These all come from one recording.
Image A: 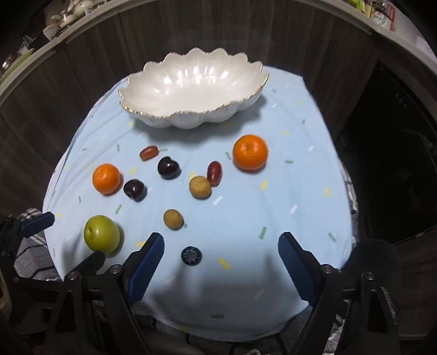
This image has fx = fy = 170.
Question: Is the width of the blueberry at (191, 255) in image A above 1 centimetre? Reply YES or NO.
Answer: YES

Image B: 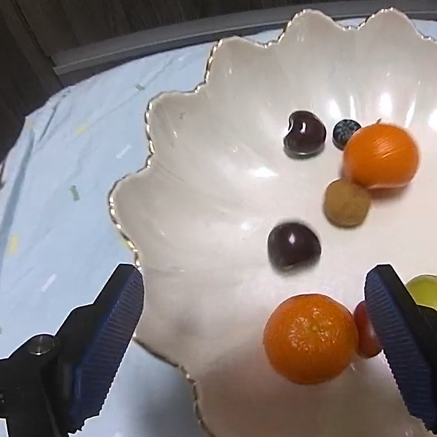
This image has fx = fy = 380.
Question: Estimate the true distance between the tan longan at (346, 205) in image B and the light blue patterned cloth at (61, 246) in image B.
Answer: 19.4 centimetres

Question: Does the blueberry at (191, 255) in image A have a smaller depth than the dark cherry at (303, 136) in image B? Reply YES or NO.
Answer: YES

